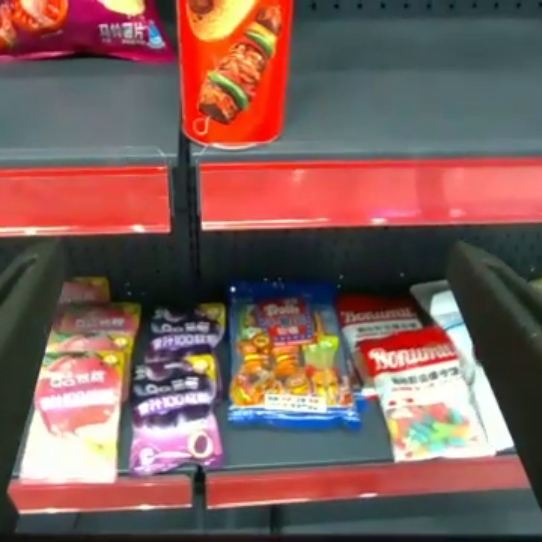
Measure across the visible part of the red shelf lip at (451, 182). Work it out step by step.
Physical size ≈ 3.9 cm
Edges: (451, 158), (452, 223)
Apparent size = sqrt((452 - 451)^2 + (223 - 158)^2) = 65 px
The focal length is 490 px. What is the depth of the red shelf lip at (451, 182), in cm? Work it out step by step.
Distance from the camera = focal length * physical size / apparent size = 490 * 3.9 / 65 = 29.4 cm
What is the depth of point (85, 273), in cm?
73.2
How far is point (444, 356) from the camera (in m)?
0.645
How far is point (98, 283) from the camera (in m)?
0.743
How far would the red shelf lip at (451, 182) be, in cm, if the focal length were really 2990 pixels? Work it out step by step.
Distance from the camera = focal length * physical size / apparent size = 2990 * 3.9 / 65 = 179.4 cm
